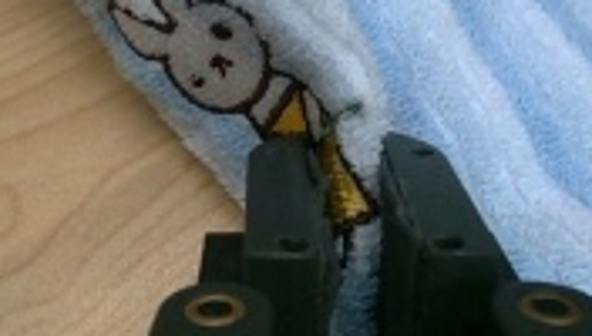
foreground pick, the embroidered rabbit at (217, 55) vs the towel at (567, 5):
the embroidered rabbit
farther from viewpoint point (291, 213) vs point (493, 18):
point (493, 18)
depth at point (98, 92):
12.1 cm
